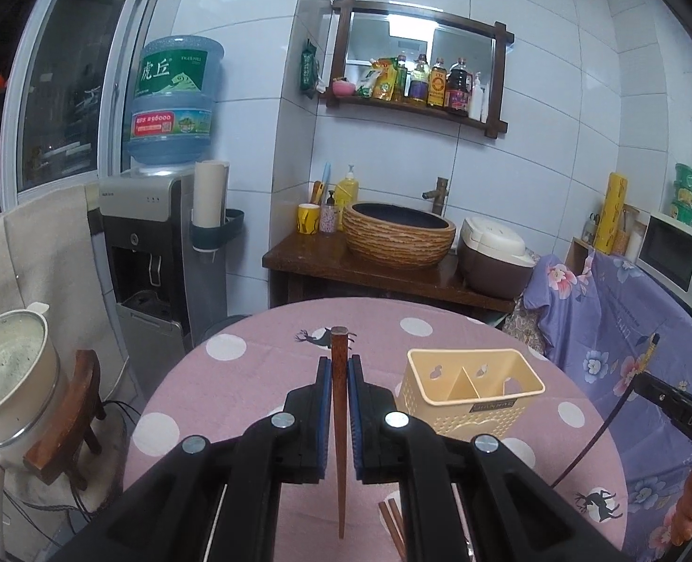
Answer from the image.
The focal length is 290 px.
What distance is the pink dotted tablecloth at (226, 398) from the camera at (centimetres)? 35.6
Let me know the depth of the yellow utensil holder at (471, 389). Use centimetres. 26.1
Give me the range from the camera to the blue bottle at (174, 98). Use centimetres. 53.4
